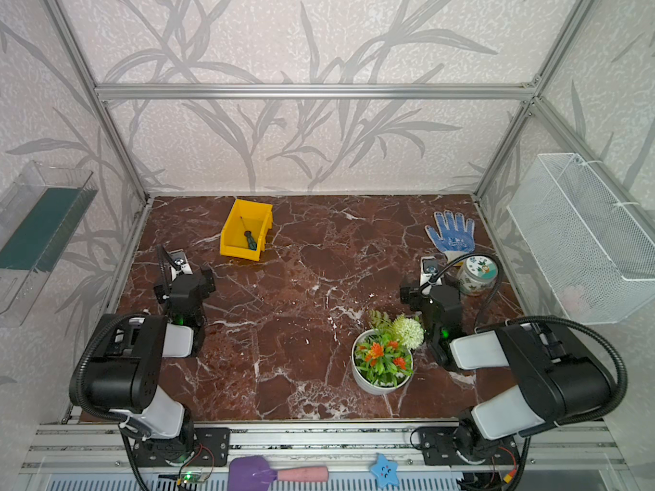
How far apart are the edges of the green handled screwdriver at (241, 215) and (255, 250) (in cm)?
15.2
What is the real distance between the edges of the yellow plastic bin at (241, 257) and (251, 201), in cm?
18.4
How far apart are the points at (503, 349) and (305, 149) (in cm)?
80.8
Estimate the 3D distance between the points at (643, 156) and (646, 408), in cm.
49.4
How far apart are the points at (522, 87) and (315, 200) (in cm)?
67.3
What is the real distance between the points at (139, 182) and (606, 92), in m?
1.298
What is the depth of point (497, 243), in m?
1.162
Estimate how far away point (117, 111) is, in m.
1.024
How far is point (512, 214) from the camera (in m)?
0.918
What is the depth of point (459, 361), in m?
0.668
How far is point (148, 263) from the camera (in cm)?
106.0
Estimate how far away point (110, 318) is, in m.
0.518
